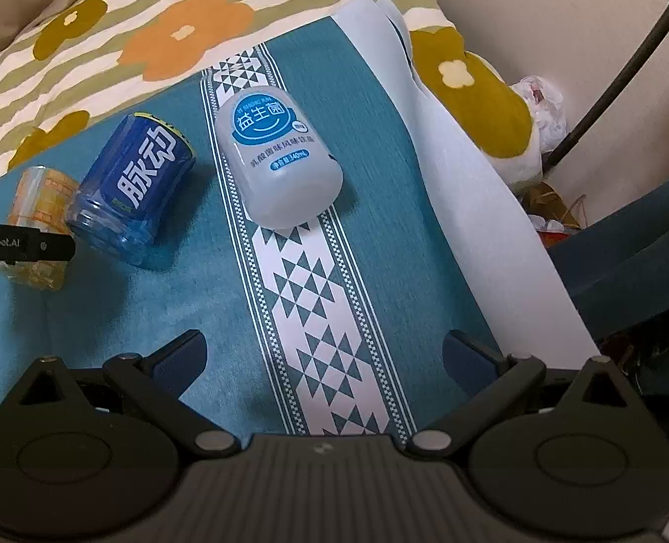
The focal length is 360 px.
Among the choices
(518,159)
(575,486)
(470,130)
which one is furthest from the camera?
(518,159)

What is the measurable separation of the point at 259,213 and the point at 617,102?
2.063 feet

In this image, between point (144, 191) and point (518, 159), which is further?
point (518, 159)

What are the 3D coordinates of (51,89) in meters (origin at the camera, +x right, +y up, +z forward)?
(-0.631, 0.394, 0.568)

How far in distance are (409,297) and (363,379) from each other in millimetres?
56

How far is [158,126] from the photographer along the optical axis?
0.20 meters

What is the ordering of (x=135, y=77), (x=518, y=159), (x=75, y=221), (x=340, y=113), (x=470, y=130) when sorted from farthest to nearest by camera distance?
1. (x=135, y=77)
2. (x=518, y=159)
3. (x=470, y=130)
4. (x=340, y=113)
5. (x=75, y=221)

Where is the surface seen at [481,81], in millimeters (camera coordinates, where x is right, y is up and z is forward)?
(198, 248, 416)

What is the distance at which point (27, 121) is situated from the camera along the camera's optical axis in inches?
21.85

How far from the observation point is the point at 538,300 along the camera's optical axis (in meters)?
0.16

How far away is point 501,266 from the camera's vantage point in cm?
17.1

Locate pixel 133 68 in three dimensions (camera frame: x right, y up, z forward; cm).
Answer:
(-38.9, 38.9, 56.1)

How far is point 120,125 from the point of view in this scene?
0.20 meters

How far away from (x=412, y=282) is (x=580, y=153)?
2.042ft

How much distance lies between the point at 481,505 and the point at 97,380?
0.09m

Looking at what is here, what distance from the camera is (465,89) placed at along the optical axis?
15.78 inches

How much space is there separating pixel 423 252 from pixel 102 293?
0.734ft

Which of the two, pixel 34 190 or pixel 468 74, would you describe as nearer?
pixel 34 190

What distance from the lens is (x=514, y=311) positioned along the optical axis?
0.17m

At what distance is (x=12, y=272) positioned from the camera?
184 millimetres

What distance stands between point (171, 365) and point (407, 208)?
7.11 inches

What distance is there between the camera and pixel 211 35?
0.57 meters

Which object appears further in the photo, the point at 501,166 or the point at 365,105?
the point at 501,166
